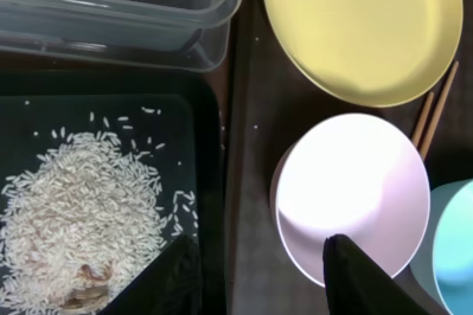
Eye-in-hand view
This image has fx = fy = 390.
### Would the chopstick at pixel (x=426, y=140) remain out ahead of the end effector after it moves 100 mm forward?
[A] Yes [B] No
[A]

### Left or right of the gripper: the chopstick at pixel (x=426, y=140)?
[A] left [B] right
[B]

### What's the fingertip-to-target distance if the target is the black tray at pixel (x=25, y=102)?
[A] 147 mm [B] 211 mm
[B]

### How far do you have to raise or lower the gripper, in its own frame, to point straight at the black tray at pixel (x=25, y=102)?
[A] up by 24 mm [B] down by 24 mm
[B]

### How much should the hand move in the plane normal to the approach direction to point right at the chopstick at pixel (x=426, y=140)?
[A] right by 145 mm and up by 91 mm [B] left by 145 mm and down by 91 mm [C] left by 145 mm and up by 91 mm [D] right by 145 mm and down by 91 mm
[D]

